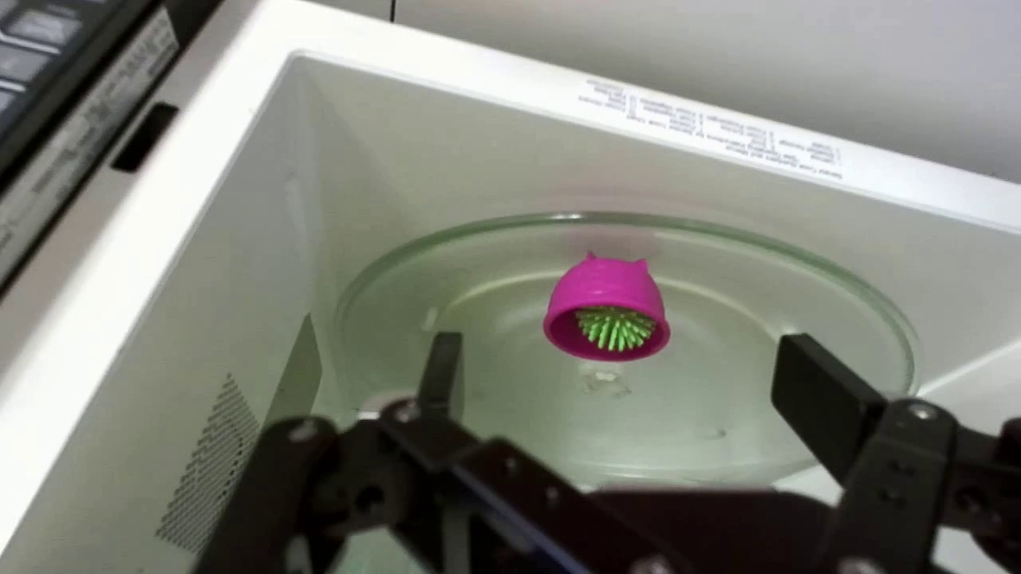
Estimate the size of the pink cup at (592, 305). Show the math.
Physical size: about 5.4 cm
Edges: (550, 300), (665, 316)
Size in pixels = sqrt((665 - 550)^2 + (316 - 300)^2) = 116 px
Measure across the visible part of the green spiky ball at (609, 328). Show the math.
Physical size: about 3.6 cm
Edges: (581, 328), (654, 328)
Size in pixels = 654 - 581 = 73 px
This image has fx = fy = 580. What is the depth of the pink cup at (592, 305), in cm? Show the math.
Depth = focal length * physical size / size in pixels = 580 * 5.4 / 116 = 27.0 cm
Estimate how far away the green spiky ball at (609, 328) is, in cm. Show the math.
Depth = focal length * physical size / size in pixels = 580 * 3.6 / 73 = 28.6 cm
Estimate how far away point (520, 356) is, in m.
0.400
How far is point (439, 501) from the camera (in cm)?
9.8
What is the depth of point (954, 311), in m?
0.313
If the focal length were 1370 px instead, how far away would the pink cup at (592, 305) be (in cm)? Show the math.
Depth = focal length * physical size / size in pixels = 1370 * 5.4 / 116 = 63.8 cm
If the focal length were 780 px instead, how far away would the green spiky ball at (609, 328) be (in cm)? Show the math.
Depth = focal length * physical size / size in pixels = 780 * 3.6 / 73 = 38.5 cm
